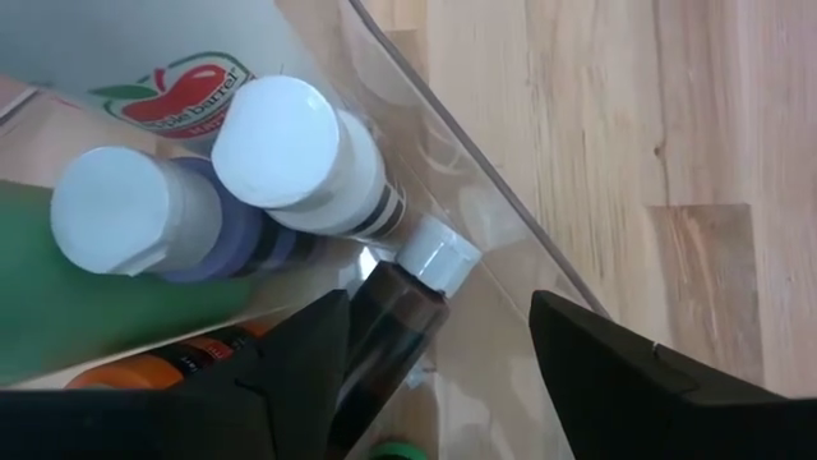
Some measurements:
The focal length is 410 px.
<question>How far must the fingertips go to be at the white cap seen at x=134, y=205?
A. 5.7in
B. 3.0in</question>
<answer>B</answer>
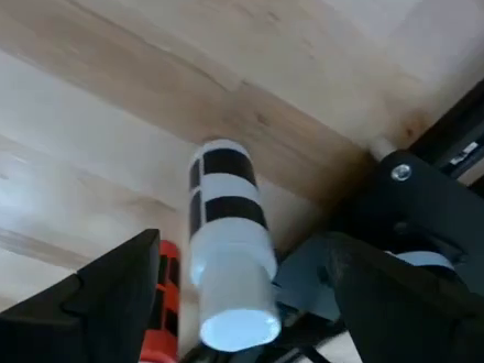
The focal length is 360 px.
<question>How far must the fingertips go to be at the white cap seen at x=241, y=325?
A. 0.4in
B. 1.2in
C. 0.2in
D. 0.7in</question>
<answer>B</answer>
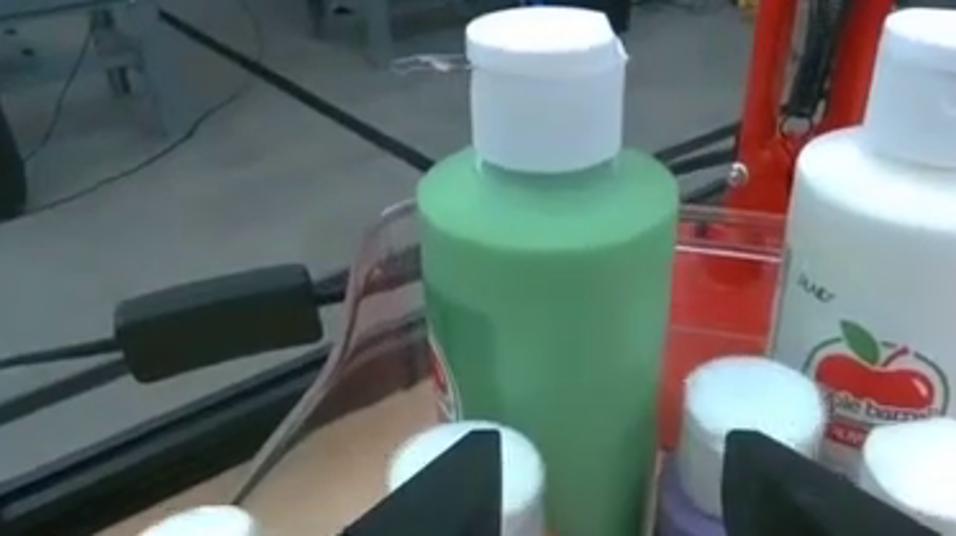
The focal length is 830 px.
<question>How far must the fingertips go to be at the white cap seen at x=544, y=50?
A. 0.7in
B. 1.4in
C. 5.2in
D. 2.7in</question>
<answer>D</answer>
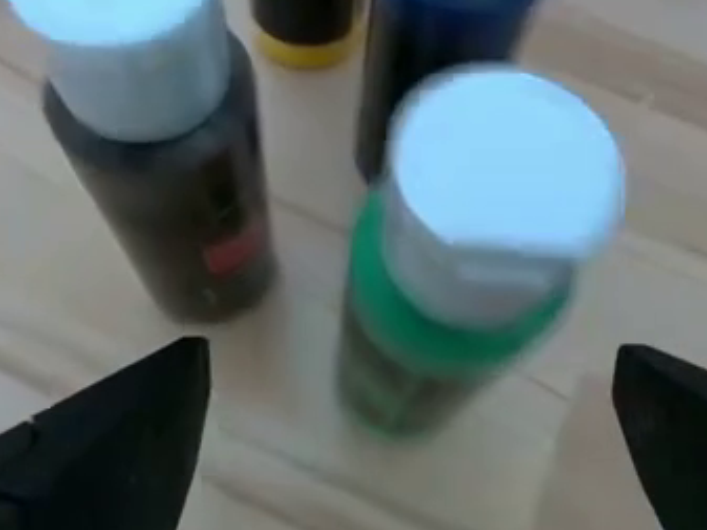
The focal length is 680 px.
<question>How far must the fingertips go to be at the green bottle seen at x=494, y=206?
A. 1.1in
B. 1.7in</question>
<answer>B</answer>
